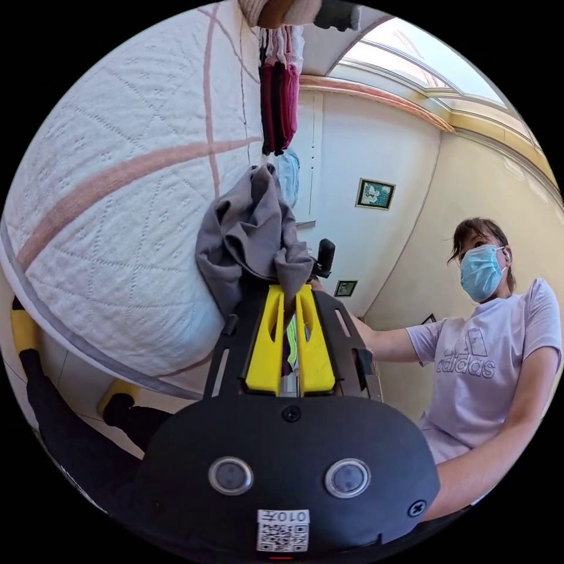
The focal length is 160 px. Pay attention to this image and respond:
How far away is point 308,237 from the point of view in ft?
7.179

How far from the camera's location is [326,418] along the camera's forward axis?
1.75 inches

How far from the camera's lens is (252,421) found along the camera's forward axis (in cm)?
4.4

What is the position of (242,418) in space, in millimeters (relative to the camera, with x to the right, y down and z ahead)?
(-14, 45, 45)

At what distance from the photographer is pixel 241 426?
4.2 cm

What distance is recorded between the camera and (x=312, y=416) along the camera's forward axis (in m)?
0.045

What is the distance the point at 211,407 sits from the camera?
0.047 m

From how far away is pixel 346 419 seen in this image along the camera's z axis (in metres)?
0.043

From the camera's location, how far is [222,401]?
50 mm

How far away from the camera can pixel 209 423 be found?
0.042 metres

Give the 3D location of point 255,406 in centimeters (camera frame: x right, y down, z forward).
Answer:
(-1.0, 4.2, 4.9)

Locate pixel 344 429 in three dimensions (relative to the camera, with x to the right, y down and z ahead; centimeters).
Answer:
(2.0, 4.7, 4.0)

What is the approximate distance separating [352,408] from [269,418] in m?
0.029
